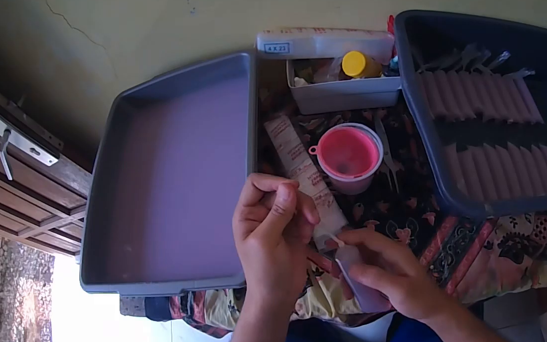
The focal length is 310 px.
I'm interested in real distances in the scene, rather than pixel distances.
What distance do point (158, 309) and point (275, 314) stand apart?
0.289 meters

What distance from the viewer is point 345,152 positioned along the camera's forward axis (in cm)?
43.1

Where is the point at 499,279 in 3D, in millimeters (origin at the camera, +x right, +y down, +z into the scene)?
(336, 147, 343)

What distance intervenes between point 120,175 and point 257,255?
335 mm

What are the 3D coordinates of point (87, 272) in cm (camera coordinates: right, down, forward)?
(-29.6, 13.8, 39.4)

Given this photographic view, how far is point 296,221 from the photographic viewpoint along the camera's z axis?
0.882ft

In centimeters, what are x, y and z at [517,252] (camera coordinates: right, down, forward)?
(37.8, 10.9, 35.0)

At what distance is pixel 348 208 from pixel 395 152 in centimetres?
12.7

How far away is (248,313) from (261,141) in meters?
0.321

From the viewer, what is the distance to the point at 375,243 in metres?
0.285

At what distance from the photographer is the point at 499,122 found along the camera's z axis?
1.472 ft

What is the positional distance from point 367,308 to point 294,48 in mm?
414

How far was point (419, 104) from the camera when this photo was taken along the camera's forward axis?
1.147ft

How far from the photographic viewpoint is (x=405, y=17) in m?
0.424

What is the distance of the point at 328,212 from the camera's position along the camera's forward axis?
447mm

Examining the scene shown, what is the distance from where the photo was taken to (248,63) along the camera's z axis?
0.486 m

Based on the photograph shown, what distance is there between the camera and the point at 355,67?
464mm
